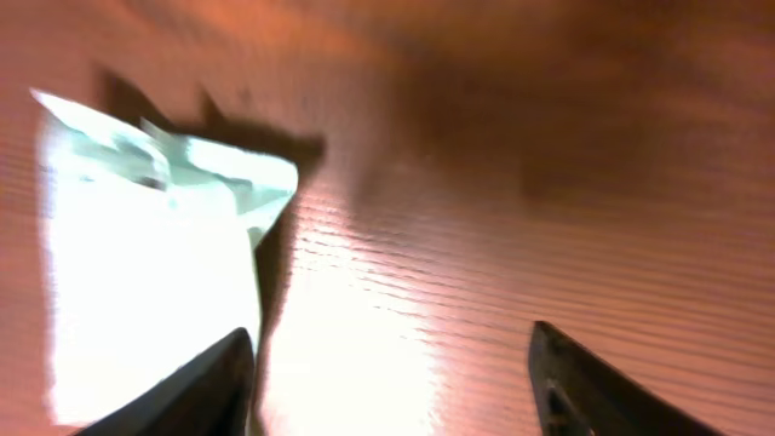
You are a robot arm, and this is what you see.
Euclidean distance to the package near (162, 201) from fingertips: 8.8 cm
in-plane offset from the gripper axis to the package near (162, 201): 7.2 cm left / 2.3 cm up
